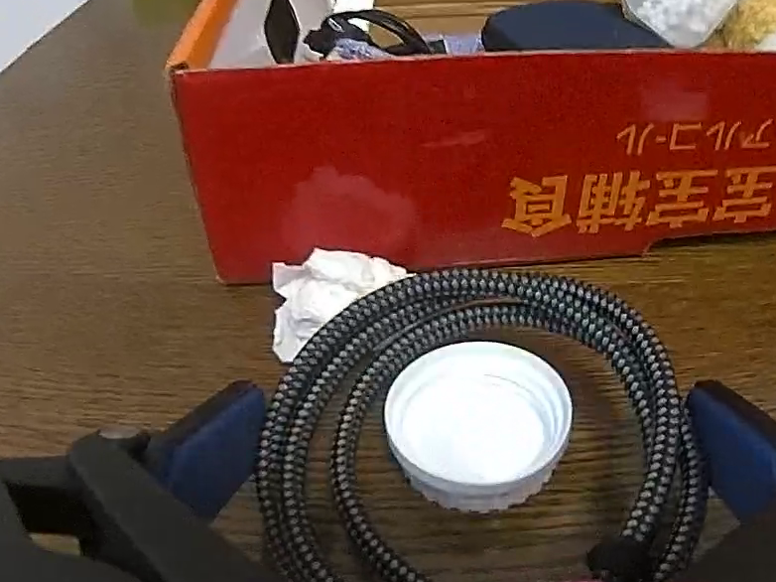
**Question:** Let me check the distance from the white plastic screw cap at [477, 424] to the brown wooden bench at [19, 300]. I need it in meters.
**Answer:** 0.162 m

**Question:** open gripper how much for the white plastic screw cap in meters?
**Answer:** 0.040 m

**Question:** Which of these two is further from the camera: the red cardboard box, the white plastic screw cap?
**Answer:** The red cardboard box

